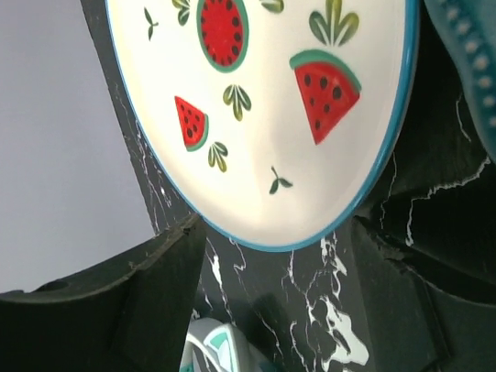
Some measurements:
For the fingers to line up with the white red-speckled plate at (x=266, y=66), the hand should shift 0.2in left.
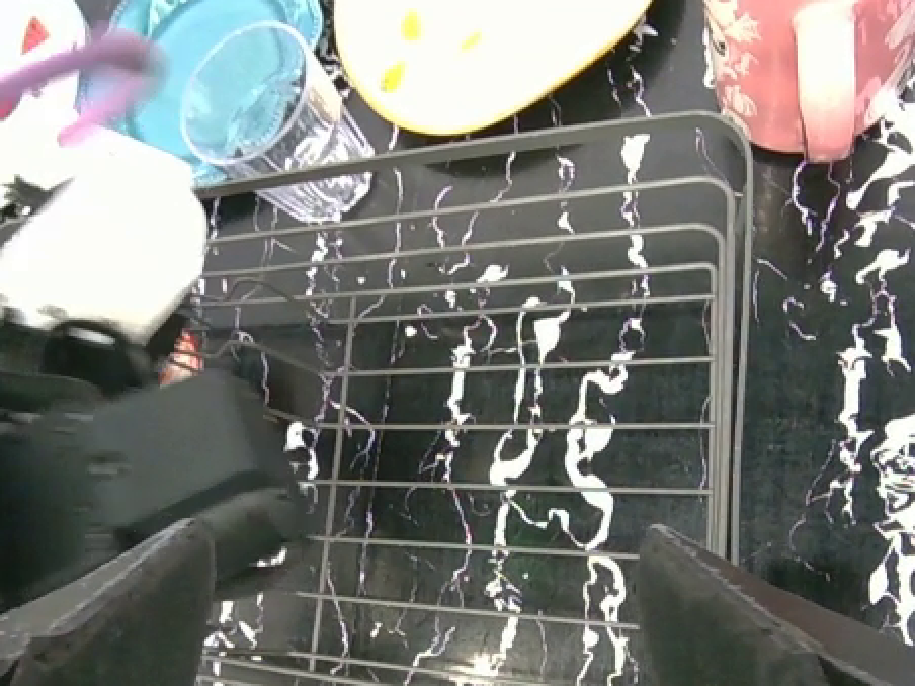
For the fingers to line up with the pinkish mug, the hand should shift 5.6in right.
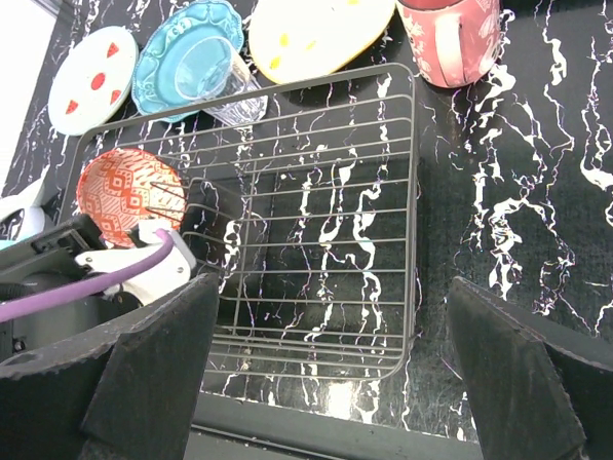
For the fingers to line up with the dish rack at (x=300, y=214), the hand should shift 1.4in left.
